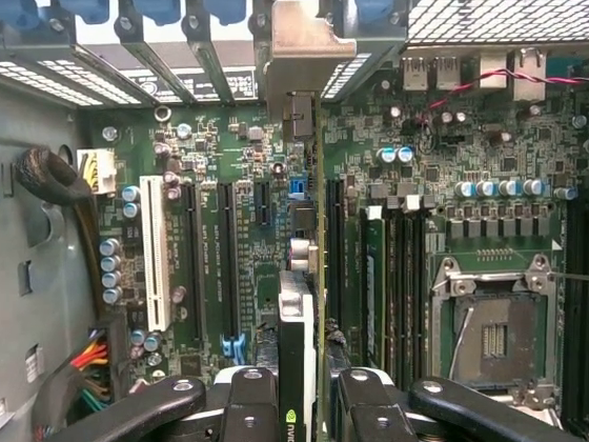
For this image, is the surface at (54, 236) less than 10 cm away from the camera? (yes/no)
no
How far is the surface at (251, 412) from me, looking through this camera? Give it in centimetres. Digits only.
8.9
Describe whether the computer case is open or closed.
The computer case is open, with its insides exposed.
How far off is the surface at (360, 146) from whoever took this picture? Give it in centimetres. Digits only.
23.8
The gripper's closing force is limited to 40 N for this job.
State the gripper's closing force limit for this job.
40 N
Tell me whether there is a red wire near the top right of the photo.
Yes, there is.
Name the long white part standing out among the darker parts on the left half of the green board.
An expansion slot
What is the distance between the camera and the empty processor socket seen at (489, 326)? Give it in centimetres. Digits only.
25.3
